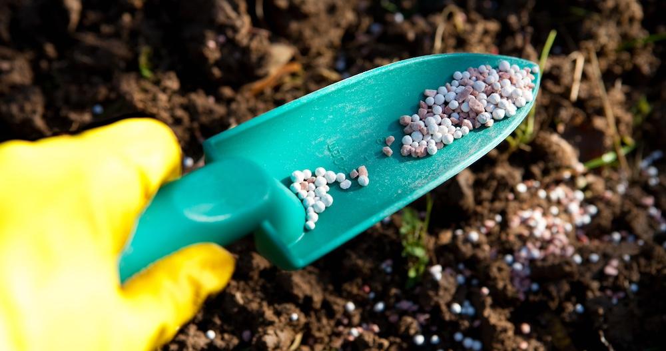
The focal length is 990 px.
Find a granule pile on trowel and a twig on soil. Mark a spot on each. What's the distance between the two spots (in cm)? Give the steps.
Granule pile on trowel: at (465, 107), depth ≈ 47.2 cm
Twig on soil: at (608, 112), depth ≈ 56.5 cm
Difference in the image plane ≈ 9.5 cm
Depth difference = 56.5 − 47.2 = 9.3 cm
Straight-line distance = √(difference in the image plane² + depth difference²) = √(9.5² + 9.3²) = 13.3 cm
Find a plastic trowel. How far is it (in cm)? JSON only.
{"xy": [312, 143], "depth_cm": 46.6}
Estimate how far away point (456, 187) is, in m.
0.514
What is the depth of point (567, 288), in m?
0.501
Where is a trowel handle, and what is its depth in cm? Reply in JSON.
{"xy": [201, 211], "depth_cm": 40.8}
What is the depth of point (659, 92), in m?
0.588
